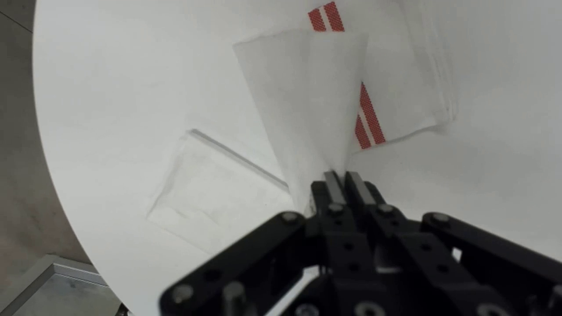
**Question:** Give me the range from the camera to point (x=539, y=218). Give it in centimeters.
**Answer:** Roughly 36.2 cm.

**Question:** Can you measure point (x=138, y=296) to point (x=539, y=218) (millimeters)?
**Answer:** It comes to 549 mm.

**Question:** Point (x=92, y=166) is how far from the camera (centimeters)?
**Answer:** 40.4 cm from the camera.

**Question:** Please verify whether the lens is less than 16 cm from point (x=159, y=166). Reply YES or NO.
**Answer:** NO

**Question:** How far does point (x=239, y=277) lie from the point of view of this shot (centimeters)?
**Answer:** Somewhere near 9.2 cm.

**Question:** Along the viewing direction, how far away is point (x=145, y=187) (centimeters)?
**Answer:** It's about 40.6 cm away.

